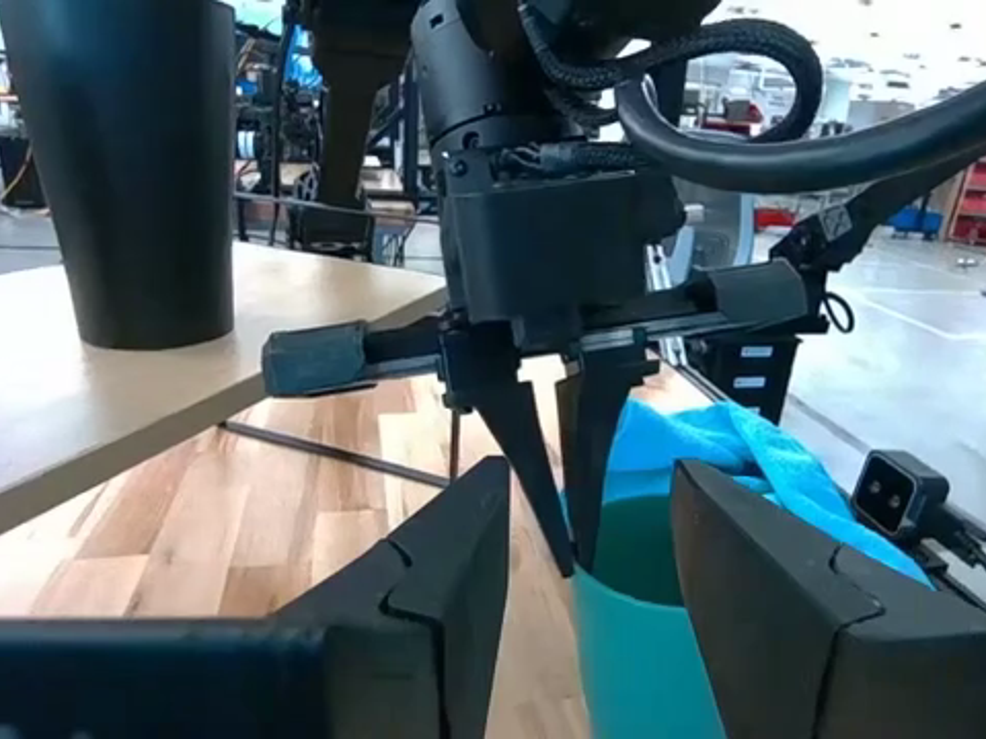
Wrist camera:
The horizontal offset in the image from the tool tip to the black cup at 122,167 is 6.2 in left.
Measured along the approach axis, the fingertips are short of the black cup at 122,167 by 5.7 in.
